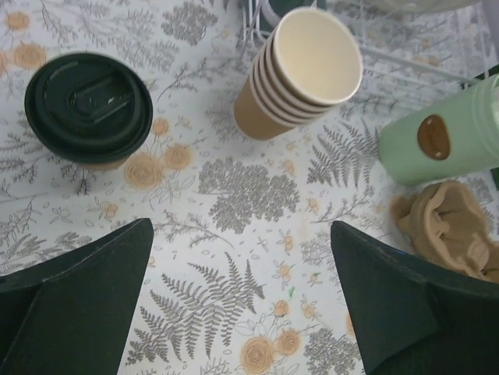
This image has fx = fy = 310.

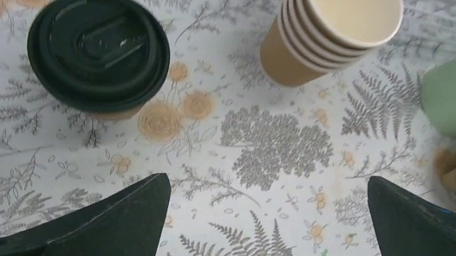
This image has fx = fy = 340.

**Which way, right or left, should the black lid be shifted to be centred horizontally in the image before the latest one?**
right

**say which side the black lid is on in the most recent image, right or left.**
left

